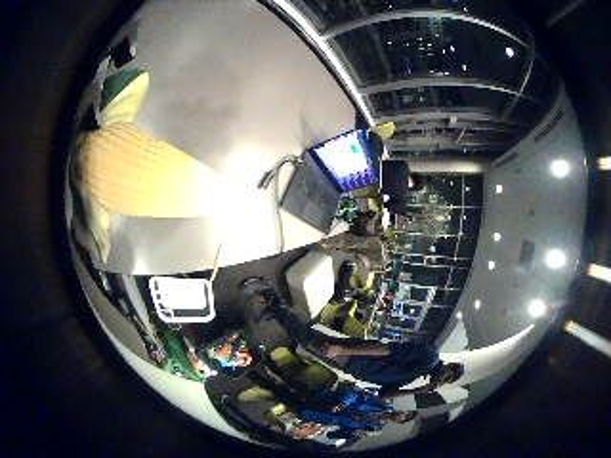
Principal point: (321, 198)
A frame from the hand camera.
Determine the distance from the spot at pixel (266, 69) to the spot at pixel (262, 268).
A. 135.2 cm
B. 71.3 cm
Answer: A
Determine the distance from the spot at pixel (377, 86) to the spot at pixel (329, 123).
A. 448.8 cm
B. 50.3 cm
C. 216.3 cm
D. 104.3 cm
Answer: C
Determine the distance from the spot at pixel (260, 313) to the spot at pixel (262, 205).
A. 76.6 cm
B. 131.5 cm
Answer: B
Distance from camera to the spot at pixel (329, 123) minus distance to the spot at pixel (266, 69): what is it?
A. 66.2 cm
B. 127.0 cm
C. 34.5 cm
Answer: C
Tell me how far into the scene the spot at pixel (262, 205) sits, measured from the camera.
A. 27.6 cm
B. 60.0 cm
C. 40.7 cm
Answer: C
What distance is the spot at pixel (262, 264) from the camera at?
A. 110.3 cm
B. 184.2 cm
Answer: A
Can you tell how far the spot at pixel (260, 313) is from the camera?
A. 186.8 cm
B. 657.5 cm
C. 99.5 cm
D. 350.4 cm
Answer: C
